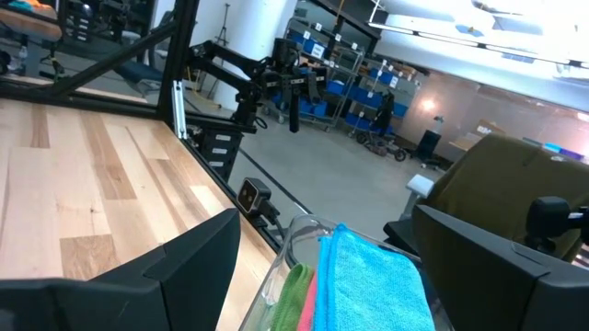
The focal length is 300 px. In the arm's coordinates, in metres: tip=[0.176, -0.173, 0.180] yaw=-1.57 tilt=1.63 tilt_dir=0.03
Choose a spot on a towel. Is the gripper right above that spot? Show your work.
Towel: at (371, 294)
Spot straight below the gripper: below the image
Offset right in the image ≈ 0.085 m
Offset up in the image ≈ 0.097 m
Image right, in the arm's axes = (cos(yaw), sin(yaw)) = (cos(-1.57), sin(-1.57)) = (0.001, -1.000)
Image up, in the arm's axes = (-sin(yaw), cos(yaw)) = (1.000, 0.001)
Move = offset right · image right + offset up · image up = 0.085 · (0.001, -1.000) + 0.097 · (1.000, 0.001) = (0.097, -0.085) m
New position = tip + move = (0.176, -0.173) + (0.097, -0.085) = (0.273, -0.258) m
Distance to move = √(0.097² + (-0.085)²) = 0.129 m
Lined up (within 0.02 m)? 0.129 ≥ 0.02, so no
